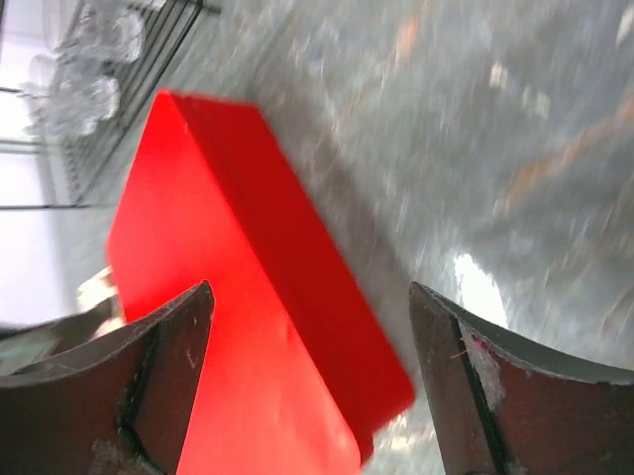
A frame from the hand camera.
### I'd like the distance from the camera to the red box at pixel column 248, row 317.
8.2 in, roughly.

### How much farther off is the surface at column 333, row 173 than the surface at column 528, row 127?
Around 3.2 in, I think.

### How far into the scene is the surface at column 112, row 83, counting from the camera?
It's roughly 17.5 in from the lens.

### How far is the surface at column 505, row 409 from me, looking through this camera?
I'd estimate 2.9 in.

